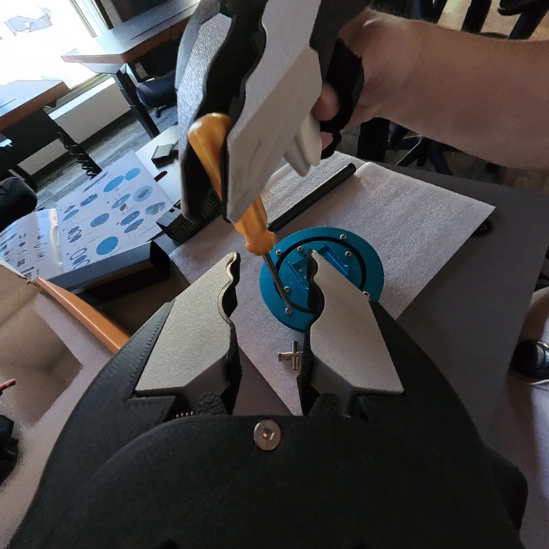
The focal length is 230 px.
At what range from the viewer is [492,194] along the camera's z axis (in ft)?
0.899

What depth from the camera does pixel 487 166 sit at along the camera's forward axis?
45.97 inches

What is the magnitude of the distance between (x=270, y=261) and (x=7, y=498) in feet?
0.779

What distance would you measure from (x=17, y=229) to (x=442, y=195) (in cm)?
74.8

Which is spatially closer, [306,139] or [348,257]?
[306,139]

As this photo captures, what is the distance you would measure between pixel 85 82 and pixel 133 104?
2065 mm

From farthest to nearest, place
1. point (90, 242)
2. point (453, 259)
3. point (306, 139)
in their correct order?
point (90, 242), point (453, 259), point (306, 139)

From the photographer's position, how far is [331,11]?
8.0cm

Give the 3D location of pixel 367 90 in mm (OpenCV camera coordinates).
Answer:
(62, -122, 153)

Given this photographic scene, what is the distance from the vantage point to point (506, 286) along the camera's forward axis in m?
0.218

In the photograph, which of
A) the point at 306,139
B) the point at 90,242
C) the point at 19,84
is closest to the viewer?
the point at 306,139

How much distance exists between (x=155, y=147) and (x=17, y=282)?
44.9 cm

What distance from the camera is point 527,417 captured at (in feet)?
0.594

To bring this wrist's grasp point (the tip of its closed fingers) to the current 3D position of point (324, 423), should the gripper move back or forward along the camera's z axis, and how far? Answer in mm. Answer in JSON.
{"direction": "back", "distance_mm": 101}

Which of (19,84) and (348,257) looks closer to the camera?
(348,257)

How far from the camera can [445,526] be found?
0.039m

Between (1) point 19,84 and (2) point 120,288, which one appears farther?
(1) point 19,84

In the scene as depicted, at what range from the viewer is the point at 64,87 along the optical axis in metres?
0.907

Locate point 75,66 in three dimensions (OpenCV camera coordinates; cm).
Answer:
(-209.7, -218.7, 242.5)

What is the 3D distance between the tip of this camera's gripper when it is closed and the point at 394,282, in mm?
157

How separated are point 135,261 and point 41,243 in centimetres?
29.0

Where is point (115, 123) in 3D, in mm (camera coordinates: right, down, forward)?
(-1851, -1751, 2679)

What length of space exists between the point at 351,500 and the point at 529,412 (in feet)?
0.796

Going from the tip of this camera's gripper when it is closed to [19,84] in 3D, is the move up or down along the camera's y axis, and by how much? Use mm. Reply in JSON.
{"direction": "up", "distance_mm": 894}

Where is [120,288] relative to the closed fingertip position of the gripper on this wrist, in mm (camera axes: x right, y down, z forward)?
(-205, 33, 156)

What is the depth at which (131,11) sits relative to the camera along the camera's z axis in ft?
5.192

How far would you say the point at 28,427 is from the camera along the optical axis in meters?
0.177
